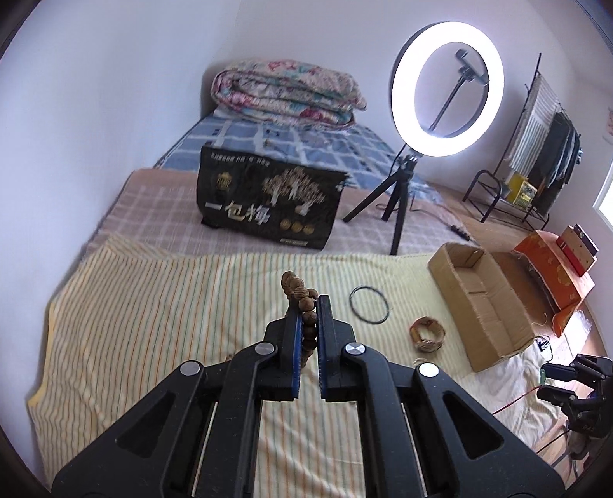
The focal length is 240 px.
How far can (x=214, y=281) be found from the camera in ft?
1.059

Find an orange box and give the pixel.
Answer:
(559, 275)

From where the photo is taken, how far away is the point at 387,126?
5.036 feet

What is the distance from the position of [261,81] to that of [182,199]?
0.767 metres

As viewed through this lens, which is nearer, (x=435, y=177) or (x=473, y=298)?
(x=473, y=298)

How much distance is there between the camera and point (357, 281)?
390 millimetres

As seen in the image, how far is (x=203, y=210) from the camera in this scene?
38.1 cm

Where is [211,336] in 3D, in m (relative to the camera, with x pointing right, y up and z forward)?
(-0.117, -0.109, 0.264)

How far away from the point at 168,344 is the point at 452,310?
1.471 feet

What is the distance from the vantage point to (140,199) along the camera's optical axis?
1.321 feet

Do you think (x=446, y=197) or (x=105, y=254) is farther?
(x=446, y=197)

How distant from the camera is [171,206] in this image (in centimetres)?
41.6

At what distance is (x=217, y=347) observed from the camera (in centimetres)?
25.7

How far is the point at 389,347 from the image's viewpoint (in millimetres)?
306

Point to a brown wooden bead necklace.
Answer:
(302, 302)

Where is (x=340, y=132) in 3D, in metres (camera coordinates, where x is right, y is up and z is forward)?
(0.178, 0.608, 1.136)

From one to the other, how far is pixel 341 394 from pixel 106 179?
1.696 ft

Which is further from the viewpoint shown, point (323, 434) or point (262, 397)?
point (323, 434)

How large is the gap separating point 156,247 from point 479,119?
62.0 centimetres
